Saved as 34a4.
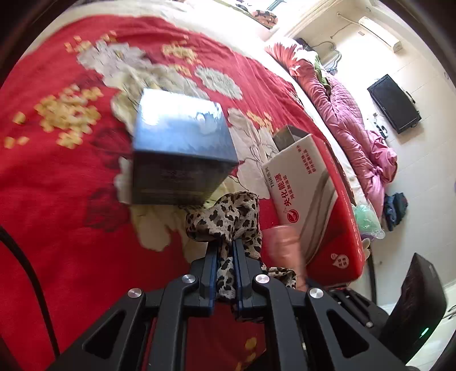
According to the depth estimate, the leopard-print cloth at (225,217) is 11.6 centimeters from the camera.
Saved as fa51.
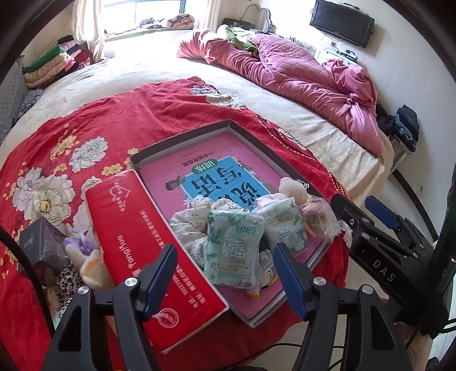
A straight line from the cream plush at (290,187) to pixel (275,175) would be 6.8 centimeters long.
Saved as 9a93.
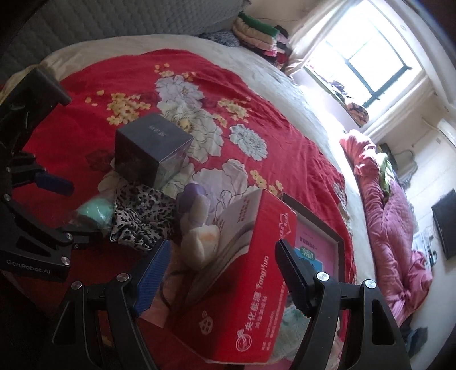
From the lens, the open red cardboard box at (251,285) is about 13.0 centimeters away.
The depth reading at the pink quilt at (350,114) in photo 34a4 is 72.2 centimeters.
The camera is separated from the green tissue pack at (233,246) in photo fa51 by 15.7 centimeters.
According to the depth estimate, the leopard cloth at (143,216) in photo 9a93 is 18.4 centimeters from the camera.
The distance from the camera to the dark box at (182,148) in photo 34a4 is 10.5 centimeters.
